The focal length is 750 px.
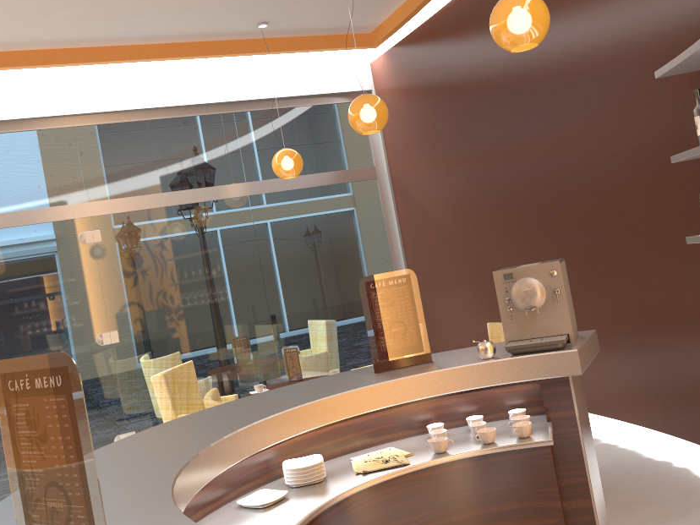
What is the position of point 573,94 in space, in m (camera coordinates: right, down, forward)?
(1.60, -1.21, 5.44)

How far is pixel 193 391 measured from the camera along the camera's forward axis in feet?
20.8

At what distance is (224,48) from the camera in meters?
7.38

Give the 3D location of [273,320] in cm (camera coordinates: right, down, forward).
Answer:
(-81, 62, 791)

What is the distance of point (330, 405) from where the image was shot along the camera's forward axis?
2.82 meters

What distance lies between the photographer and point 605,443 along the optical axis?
17.9 ft

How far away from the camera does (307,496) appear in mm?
2560

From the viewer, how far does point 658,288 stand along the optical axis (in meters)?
4.85

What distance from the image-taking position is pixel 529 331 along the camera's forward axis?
3112 mm

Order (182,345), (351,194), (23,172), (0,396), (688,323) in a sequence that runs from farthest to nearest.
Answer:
(351,194) → (182,345) → (23,172) → (688,323) → (0,396)

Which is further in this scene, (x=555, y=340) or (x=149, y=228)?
(x=149, y=228)

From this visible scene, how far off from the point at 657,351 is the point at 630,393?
21.4 inches

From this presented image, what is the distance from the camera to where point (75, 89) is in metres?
7.19

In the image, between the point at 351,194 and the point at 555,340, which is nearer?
the point at 555,340

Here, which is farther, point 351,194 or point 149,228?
point 351,194

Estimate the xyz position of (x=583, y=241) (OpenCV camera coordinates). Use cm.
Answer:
(174, -16, 565)

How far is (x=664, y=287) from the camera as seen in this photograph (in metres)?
4.79

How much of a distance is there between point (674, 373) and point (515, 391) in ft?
7.18

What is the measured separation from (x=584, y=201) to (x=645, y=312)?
95 cm

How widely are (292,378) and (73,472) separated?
16.5 feet

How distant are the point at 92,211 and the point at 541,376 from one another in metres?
5.47

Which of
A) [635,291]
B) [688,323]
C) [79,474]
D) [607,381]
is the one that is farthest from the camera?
[607,381]

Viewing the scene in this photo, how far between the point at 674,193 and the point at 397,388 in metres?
2.47
